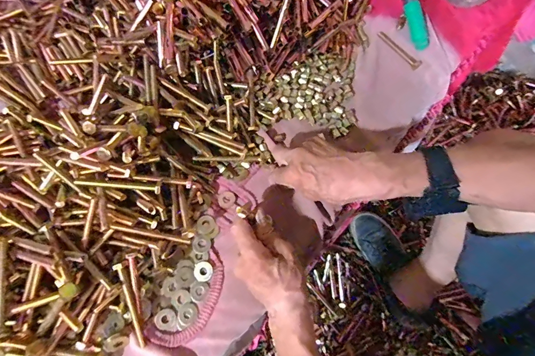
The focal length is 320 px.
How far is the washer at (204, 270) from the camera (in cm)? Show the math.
Edge pixels: (203, 261), (203, 282)
Real size: about 2.8 cm
Size in pixels = 282 - 261 = 21 px
Depth = focal length * real size / size in pixels = 320 * 2.8 / 21 = 42.7 cm
